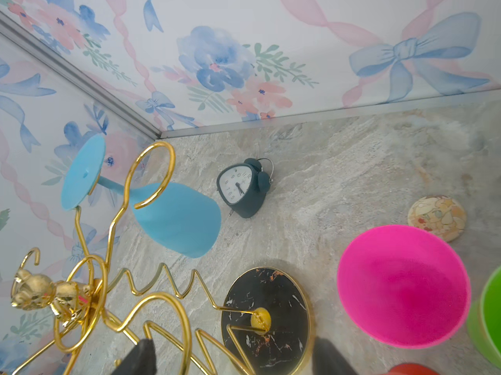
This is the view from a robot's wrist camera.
camera range to the mottled round disc at (438,217)	32.0 centimeters
the mottled round disc at (438,217) sideways correction	25.7 centimeters right
